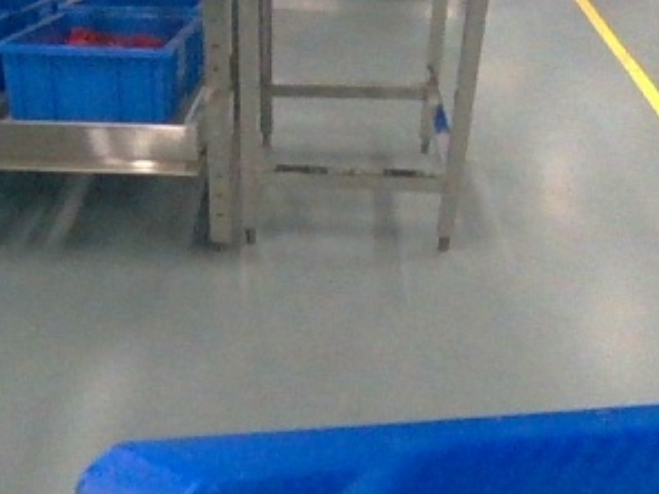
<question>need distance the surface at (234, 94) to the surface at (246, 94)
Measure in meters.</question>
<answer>0.08</answer>
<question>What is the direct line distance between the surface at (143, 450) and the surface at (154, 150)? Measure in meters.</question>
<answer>1.82</answer>
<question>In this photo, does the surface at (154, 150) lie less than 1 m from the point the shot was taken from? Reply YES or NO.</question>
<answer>NO</answer>
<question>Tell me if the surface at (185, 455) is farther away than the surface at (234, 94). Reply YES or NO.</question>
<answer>NO</answer>
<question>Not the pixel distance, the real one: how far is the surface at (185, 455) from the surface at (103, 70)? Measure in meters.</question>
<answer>1.82</answer>
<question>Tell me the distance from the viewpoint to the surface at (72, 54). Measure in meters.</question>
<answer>1.80</answer>
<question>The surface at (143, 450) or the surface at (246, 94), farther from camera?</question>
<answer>surface at (246, 94)</answer>
